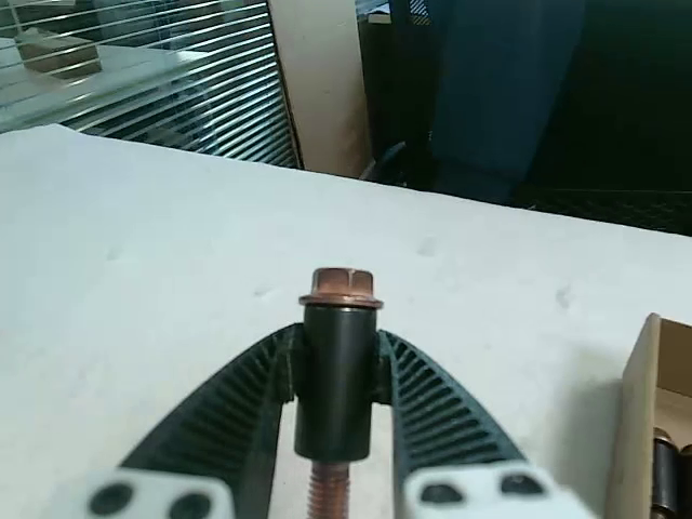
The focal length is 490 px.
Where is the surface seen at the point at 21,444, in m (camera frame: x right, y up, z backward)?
(-0.184, -0.102, -0.267)

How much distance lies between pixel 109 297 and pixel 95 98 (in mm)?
790

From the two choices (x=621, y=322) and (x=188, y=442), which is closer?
(x=188, y=442)

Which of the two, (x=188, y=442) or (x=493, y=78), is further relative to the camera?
(x=493, y=78)

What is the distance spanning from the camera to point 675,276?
0.38 metres

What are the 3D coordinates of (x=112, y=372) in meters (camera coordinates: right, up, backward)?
(-0.154, -0.072, -0.311)

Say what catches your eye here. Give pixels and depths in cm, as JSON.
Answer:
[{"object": "black sleeve", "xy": [334, 400], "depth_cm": 12.5}, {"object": "copper bolt", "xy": [341, 285], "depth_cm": 13.0}]

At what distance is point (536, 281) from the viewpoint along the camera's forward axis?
0.38 m

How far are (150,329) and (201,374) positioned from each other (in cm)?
6.5

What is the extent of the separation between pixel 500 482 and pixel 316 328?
0.207ft

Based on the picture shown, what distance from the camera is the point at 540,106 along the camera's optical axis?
58.7 cm

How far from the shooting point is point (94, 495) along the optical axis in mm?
73

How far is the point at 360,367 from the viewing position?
128 mm

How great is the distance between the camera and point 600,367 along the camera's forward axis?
30.8 cm

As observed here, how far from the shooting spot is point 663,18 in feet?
1.70

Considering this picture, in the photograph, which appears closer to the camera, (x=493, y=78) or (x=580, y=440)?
(x=580, y=440)

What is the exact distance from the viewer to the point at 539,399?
0.945 ft

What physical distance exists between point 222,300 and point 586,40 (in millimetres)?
492
